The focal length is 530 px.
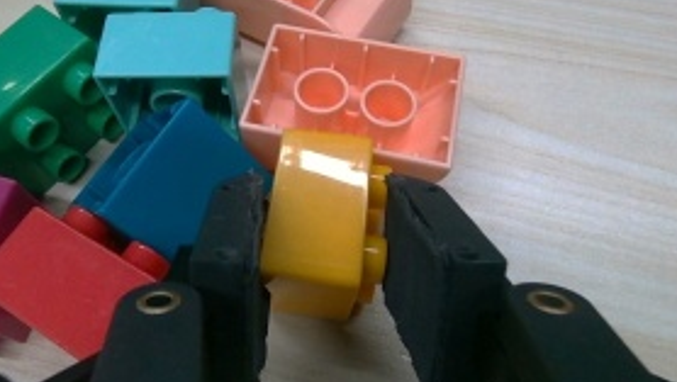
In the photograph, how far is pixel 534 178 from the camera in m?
0.145

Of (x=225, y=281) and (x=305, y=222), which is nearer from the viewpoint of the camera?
(x=225, y=281)

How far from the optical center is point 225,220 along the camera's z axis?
0.078 m

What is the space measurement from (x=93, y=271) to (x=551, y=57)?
13.9cm

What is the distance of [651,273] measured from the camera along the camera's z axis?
0.444 feet

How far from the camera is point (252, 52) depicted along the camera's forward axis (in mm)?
159

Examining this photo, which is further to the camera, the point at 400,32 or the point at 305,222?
the point at 400,32

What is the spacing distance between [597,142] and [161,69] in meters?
0.116

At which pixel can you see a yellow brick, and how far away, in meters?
[317, 210], 0.089 meters

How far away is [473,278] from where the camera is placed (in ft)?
0.237

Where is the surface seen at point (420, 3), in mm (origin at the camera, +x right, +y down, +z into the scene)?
(25, -60, 170)

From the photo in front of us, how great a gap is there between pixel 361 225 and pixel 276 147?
4.1 centimetres

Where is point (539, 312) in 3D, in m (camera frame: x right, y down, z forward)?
(0.025, 0.015, 0.069)

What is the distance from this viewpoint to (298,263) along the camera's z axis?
0.085 m

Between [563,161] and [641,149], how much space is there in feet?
0.071

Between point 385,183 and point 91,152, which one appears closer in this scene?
point 385,183

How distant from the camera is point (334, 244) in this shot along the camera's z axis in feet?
0.285

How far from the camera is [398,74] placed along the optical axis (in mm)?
134
